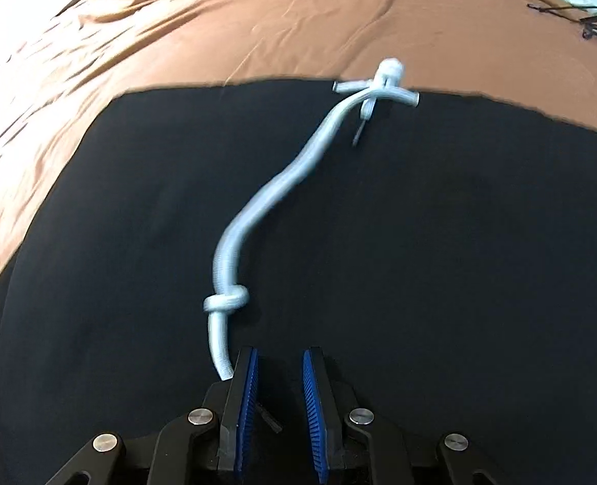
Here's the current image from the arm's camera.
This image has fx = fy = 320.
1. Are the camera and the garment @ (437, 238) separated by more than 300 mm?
No.
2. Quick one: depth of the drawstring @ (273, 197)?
Depth: 147 mm.
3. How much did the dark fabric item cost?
The photo can't show what it cost.
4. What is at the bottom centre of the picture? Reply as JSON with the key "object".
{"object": "robot gripper"}
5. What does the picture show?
A black gripper with blue pads is over dark fabric with a knotted light blue cord, lying on an orange-brown cloth.
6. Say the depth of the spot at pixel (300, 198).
Estimated at 151 mm.
